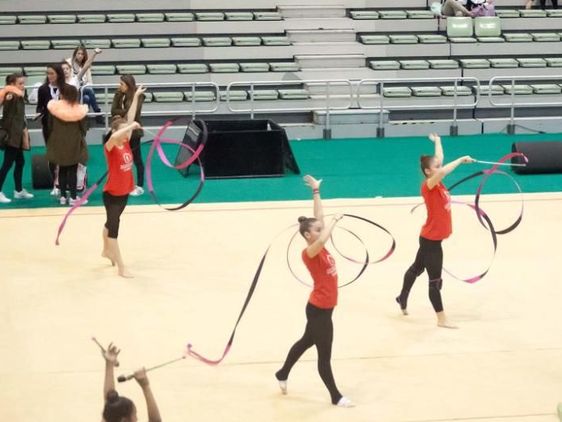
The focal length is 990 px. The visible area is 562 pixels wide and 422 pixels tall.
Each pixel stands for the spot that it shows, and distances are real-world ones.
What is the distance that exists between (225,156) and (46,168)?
263 centimetres

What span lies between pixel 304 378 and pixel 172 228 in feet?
15.8

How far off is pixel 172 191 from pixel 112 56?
23.5ft

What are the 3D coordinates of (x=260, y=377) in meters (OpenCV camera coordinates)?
(-0.15, 1.26, 7.49)

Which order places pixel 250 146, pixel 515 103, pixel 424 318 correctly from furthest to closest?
1. pixel 515 103
2. pixel 250 146
3. pixel 424 318

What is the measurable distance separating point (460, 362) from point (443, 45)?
14430mm

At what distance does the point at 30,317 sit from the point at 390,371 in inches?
132

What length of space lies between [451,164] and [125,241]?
4527 millimetres

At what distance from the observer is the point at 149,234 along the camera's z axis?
11639mm

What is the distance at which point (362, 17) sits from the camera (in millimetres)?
22199

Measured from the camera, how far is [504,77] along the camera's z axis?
1863 centimetres

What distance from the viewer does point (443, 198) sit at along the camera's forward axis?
27.3 ft

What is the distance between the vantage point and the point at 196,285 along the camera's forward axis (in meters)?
9.75

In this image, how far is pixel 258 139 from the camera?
1491cm

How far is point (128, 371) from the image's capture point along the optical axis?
298 inches

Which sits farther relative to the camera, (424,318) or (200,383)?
(424,318)

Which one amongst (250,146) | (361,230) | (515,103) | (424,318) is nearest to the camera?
(424,318)

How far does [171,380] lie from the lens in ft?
24.5

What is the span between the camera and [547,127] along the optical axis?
19.2 metres

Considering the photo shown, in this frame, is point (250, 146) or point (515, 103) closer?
point (250, 146)

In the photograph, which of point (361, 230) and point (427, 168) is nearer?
point (427, 168)

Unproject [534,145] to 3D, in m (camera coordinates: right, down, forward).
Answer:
(3.85, -0.99, 14.95)

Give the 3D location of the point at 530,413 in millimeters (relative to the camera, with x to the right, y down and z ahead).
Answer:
(1720, 1397, 6773)
